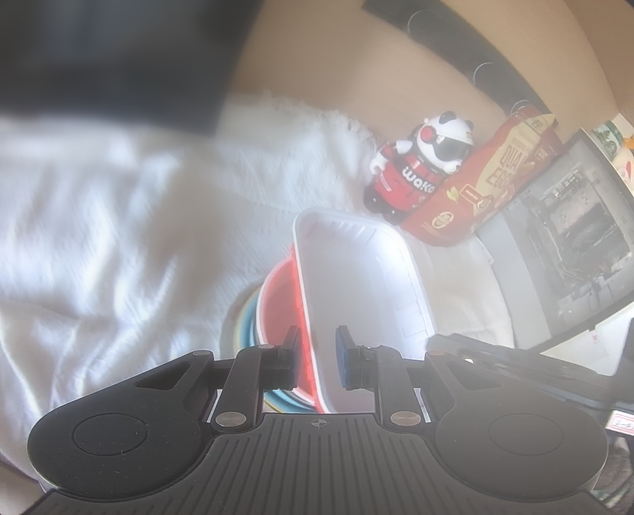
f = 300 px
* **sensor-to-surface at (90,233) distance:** 25 cm
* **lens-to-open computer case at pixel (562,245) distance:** 48 cm
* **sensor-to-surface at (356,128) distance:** 48 cm
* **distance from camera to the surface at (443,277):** 56 cm
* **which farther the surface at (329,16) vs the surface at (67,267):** the surface at (329,16)
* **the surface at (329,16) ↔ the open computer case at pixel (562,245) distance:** 63 cm
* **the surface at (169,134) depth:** 32 cm
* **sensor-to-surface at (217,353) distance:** 30 cm
